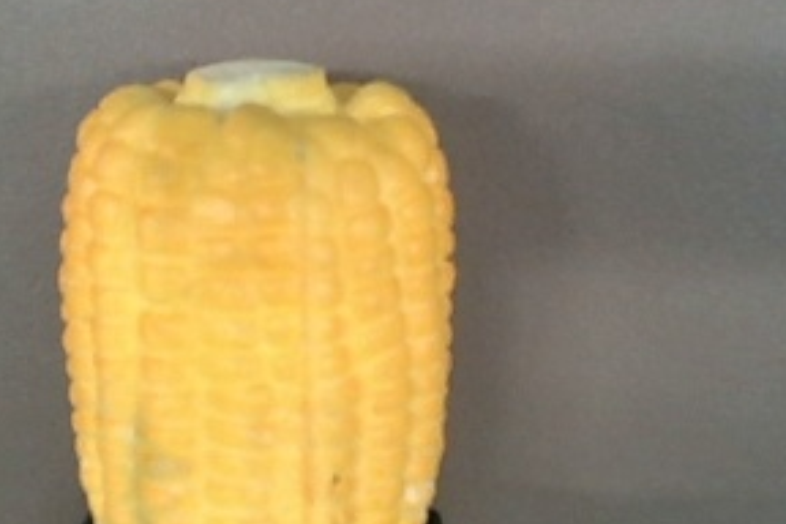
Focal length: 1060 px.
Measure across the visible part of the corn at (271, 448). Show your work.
Physical span ≈ 4.6 cm
Opposite edges: (77, 448), (440, 448)
Span in the image = 440 - 77 = 363 px
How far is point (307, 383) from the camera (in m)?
0.12
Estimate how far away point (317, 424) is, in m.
0.12
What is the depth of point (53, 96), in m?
0.16
